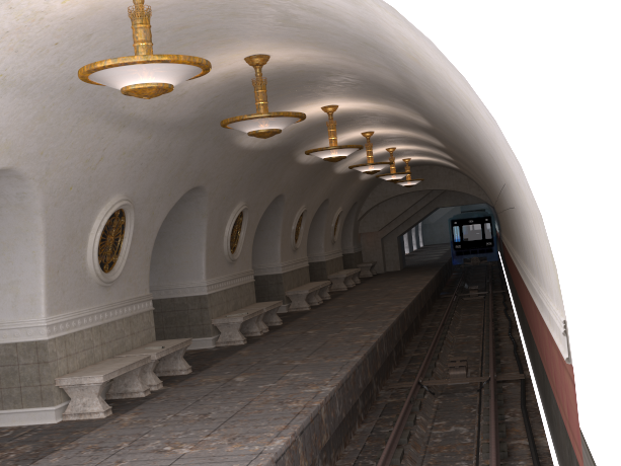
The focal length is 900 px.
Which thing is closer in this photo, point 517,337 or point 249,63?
point 249,63

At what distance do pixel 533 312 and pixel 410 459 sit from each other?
2503mm

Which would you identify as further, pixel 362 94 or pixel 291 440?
pixel 362 94

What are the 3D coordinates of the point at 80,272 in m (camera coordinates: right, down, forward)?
(-2.90, 0.49, 11.46)

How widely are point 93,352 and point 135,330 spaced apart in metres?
1.41

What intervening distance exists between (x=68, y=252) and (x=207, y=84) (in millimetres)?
2678

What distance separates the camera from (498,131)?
5.55 meters

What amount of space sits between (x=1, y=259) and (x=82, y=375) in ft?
5.39

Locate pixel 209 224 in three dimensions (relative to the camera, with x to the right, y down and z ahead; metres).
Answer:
(-1.83, -0.16, 16.35)

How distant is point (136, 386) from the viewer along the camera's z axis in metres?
11.8

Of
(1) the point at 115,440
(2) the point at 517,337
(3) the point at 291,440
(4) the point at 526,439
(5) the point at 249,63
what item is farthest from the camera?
(2) the point at 517,337

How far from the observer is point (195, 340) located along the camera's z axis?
16.5 meters

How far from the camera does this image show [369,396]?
47.9 ft

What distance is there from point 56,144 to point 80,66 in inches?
51.9

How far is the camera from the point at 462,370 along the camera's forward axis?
1660 centimetres

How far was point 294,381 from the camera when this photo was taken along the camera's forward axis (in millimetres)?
11715

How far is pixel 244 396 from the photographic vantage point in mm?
10973

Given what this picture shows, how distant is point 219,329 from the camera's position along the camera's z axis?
1657 centimetres

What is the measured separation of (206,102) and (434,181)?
22.8 metres

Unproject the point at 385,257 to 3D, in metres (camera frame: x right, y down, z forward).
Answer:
(3.09, 1.02, 36.89)

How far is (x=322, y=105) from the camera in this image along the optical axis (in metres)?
15.1

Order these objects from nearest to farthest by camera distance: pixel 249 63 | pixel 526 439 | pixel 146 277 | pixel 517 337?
pixel 249 63
pixel 526 439
pixel 146 277
pixel 517 337

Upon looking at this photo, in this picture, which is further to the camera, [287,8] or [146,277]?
[146,277]
